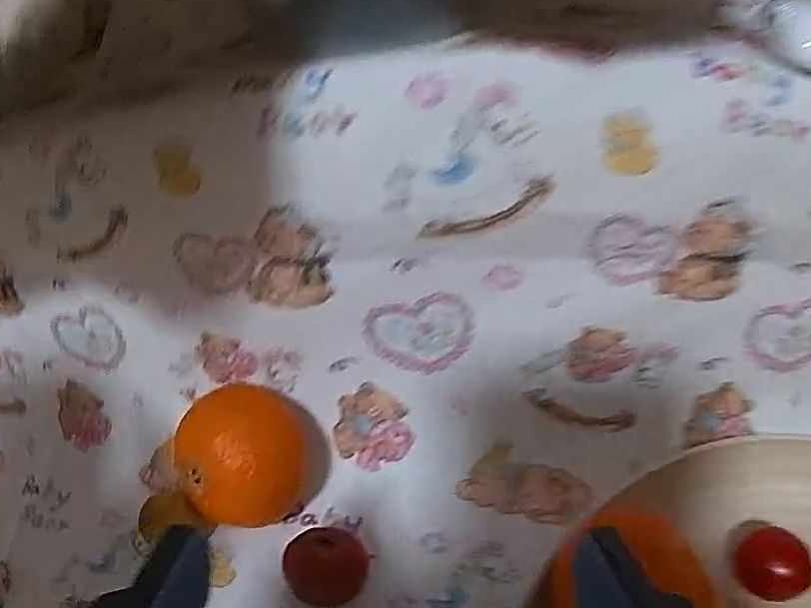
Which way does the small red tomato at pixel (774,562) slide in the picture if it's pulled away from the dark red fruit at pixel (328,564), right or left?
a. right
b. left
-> a
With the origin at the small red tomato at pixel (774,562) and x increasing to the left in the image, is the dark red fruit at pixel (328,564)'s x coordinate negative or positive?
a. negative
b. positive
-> b
